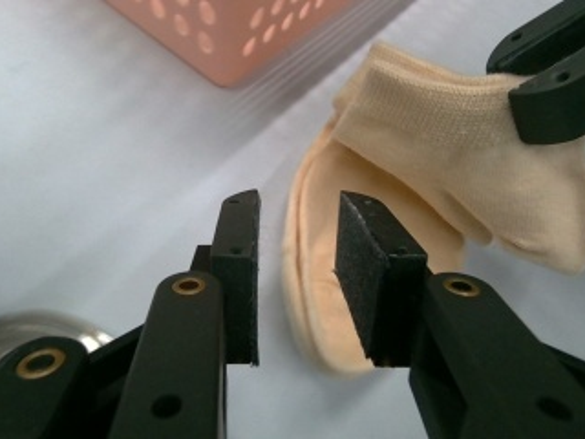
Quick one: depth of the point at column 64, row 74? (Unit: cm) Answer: 17.5 centimeters
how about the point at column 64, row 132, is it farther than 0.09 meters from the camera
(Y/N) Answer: Y
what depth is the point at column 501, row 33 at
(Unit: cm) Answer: 28.9 centimeters
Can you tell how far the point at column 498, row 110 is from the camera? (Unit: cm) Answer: 11.8 centimeters
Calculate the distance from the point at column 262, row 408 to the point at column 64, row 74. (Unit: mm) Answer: 168 millimeters
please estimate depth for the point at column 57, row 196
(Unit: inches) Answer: 5.8 inches
